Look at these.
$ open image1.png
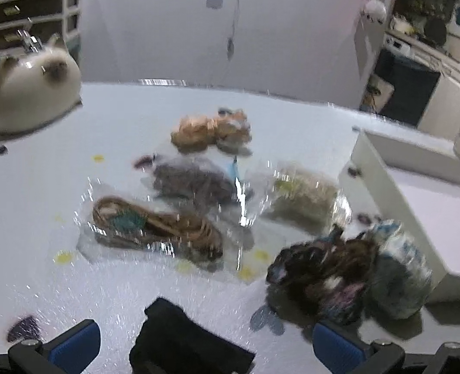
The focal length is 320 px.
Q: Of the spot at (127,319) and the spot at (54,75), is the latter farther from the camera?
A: Yes
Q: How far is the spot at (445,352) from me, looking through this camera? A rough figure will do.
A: 7 centimeters
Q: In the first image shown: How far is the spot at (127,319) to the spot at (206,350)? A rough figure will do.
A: 8 centimeters
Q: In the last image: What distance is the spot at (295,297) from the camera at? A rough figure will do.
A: 25 centimeters
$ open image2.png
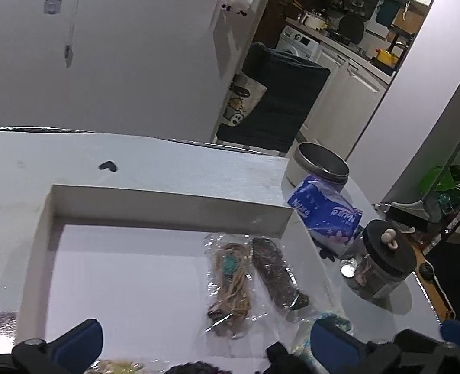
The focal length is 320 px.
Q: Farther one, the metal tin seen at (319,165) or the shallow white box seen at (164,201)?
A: The metal tin
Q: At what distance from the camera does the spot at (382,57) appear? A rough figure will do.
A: 180 centimeters
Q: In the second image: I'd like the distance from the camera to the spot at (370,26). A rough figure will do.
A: 243 centimeters
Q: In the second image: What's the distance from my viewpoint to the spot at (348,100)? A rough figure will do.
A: 208 centimeters
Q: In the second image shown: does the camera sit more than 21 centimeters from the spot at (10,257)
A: Yes
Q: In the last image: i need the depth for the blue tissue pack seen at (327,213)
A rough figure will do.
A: 48 centimeters
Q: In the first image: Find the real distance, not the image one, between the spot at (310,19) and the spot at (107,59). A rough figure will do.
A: 76 centimeters
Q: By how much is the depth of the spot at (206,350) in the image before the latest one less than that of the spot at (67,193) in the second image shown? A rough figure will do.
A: 16 centimeters
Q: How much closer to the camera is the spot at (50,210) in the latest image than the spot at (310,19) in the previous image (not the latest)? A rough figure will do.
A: 75 centimeters
